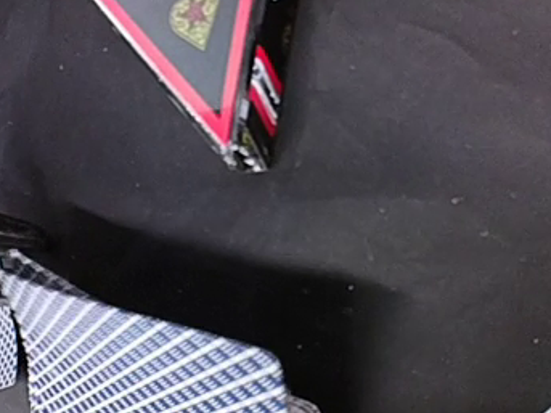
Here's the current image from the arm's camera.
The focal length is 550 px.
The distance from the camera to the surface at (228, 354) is eighty-eight millimetres.
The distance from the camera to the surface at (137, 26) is one hundred three millimetres.
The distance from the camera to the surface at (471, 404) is seventy-seven millimetres.
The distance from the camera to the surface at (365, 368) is eighty-eight millimetres.
